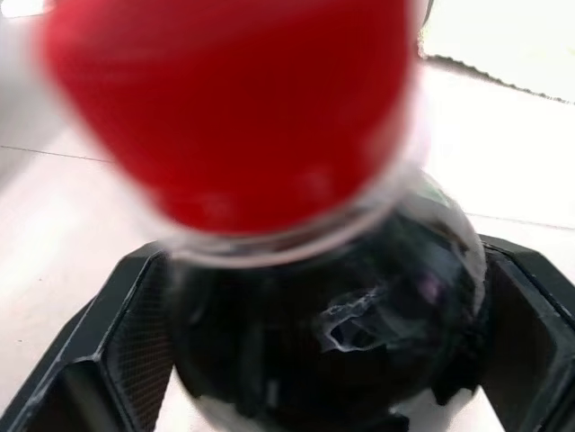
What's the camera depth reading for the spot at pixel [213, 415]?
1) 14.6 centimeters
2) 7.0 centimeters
2) 7.0 centimeters
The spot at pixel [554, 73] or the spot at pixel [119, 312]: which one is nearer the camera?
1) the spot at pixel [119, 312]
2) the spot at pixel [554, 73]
1) the spot at pixel [119, 312]
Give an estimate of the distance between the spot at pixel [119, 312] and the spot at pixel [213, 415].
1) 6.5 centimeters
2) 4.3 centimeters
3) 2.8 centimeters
3) 2.8 centimeters
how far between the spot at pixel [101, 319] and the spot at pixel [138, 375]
1.3 centimeters.
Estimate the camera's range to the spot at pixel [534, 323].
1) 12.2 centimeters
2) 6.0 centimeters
2) 6.0 centimeters
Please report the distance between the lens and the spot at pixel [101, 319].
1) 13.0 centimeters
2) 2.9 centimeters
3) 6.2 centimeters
3) 6.2 centimeters
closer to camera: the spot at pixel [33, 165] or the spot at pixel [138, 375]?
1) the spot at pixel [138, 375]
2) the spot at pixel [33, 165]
1) the spot at pixel [138, 375]
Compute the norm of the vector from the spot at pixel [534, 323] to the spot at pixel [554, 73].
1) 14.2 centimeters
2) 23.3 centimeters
2) 23.3 centimeters
